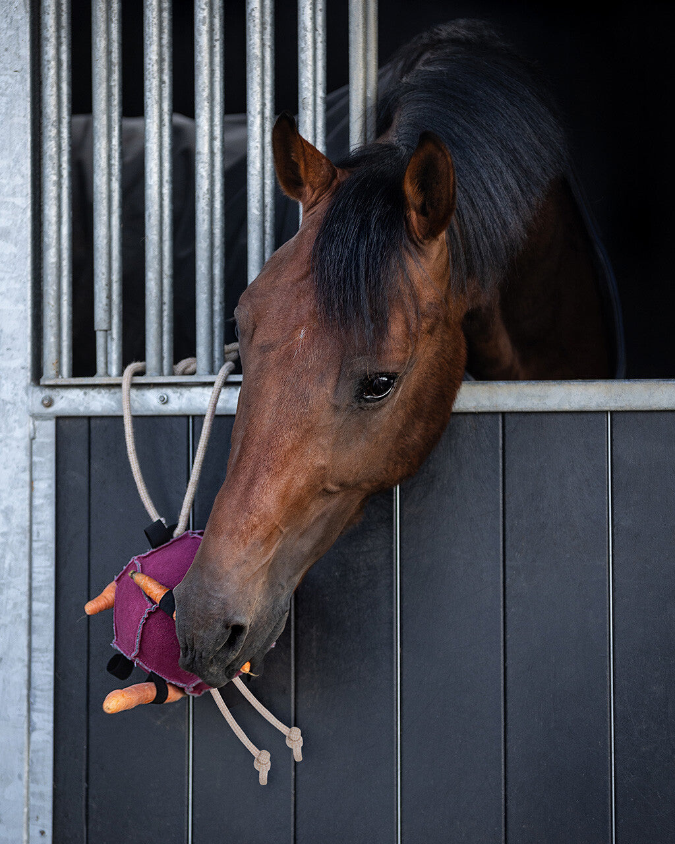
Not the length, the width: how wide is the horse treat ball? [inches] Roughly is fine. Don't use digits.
eight inches

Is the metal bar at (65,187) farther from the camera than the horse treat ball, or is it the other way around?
the metal bar

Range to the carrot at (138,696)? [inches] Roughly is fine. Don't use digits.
forty-five inches

